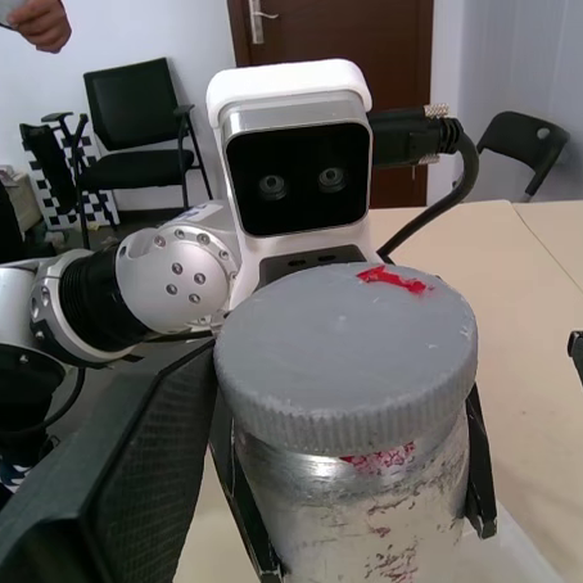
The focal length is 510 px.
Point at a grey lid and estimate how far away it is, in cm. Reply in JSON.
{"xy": [338, 365], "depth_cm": 8.3}
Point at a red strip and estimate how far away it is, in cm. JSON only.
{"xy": [375, 275], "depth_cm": 10.8}
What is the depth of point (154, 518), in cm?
6.8
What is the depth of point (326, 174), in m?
0.151
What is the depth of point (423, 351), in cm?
8.4
